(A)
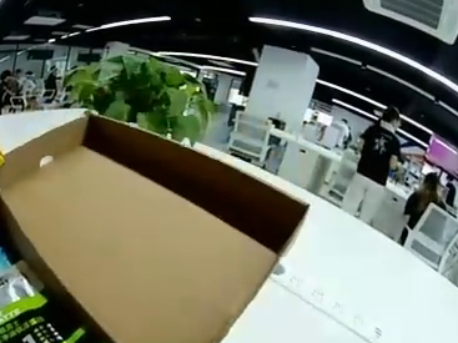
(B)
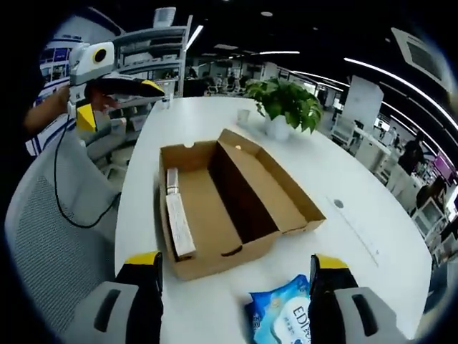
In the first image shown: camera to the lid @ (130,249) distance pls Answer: 18.4 cm
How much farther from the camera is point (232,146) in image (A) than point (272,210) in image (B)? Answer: 312.7 cm
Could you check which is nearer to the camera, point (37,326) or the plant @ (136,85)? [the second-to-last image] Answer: point (37,326)
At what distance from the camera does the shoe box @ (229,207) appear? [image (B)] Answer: 33.2 cm
